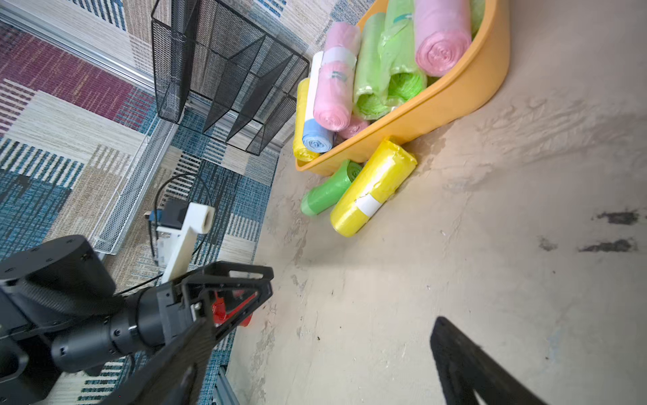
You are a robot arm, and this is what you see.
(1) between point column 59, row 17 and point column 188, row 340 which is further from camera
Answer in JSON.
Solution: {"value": "point column 59, row 17"}
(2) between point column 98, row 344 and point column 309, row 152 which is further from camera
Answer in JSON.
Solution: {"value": "point column 309, row 152"}
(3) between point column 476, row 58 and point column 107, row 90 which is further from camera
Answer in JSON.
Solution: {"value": "point column 107, row 90"}
